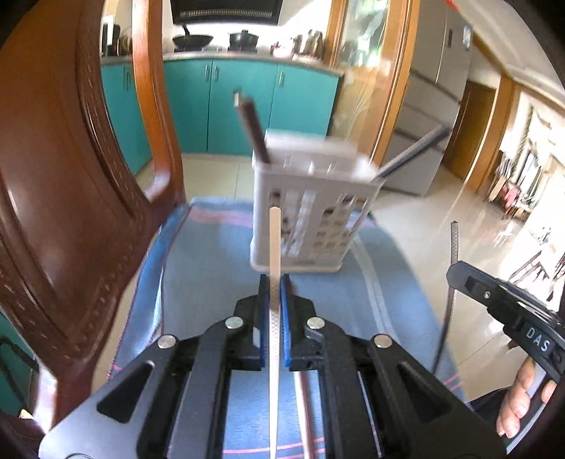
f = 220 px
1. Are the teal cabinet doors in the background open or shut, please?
They are shut.
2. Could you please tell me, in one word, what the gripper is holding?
Chopstick
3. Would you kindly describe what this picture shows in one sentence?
A black and blue gripper holds a pale chopstick over a blue cloth with striped edges, where a white slotted holder with dark sticks in it stands, with a kitchen with teal cabinets in the background.
4. Pixel <135, 380> is less than 4 inches from camera, true?
Yep
5. What distance is pixel <378, 254> from the camera at? Round it. Don't use digits.
Thirteen inches
6. Looking at this photo, what's the depth of the blue striped cloth located at <219, 254>? Round it. Don't use digits.
Twelve inches
7. Farther one, the grey fridge located at <431, 117> or the white slotted utensil holder located at <311, 208>?
The grey fridge
